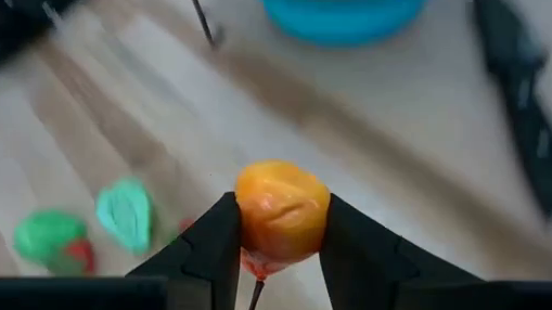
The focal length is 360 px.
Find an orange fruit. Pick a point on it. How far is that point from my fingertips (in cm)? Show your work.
Where the fingertips would meet: pixel (282, 207), depth ~ 10.9 cm
Orange fruit: pixel (283, 195), depth ~ 9.3 cm
Forward = object depth - fingertip depth = 9.3 - 10.9 = -1.6 cm
Right of the fingertips ~ -0.1 cm
Down from the fingertips ~ -0.6 cm
Straight-line distance = sqrt(forward**2 + right**2 + down**2) = sqrt((-1.6)**2 + (-0.1)**2 + (-0.6)**2) = 1.7 cm
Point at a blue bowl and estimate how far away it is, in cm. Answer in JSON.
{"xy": [329, 18], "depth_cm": 25.3}
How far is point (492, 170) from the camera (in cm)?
22.6
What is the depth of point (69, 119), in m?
0.387
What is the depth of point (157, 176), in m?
0.330
